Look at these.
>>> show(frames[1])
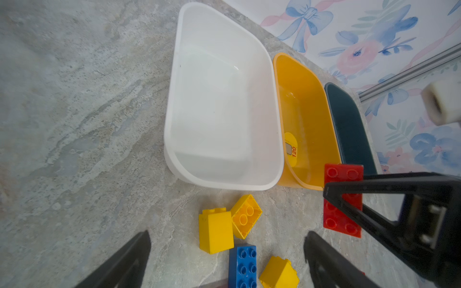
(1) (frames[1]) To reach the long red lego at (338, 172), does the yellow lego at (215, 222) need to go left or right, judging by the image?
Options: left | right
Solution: right
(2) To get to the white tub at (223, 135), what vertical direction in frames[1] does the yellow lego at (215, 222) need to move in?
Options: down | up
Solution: up
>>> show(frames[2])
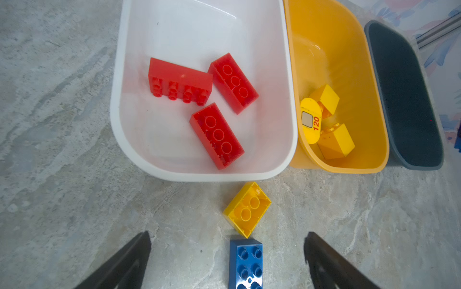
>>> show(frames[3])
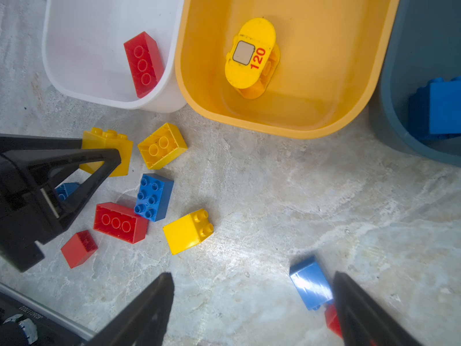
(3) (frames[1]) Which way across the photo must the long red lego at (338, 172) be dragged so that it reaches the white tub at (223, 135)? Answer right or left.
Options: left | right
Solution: left
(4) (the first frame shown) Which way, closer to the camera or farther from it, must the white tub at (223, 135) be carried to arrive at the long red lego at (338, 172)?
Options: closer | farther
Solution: closer
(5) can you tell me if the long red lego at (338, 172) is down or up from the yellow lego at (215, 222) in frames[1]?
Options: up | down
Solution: up
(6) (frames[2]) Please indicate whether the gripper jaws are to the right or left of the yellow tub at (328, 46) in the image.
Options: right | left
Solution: left
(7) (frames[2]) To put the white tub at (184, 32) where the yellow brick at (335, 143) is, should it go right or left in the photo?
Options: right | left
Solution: right
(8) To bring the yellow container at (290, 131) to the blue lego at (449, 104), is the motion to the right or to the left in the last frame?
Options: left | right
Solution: right
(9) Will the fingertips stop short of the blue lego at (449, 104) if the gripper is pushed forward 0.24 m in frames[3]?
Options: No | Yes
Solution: No
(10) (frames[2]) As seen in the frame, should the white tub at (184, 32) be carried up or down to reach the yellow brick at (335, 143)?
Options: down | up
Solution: down
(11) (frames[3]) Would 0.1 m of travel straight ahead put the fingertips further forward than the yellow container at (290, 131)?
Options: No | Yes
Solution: Yes
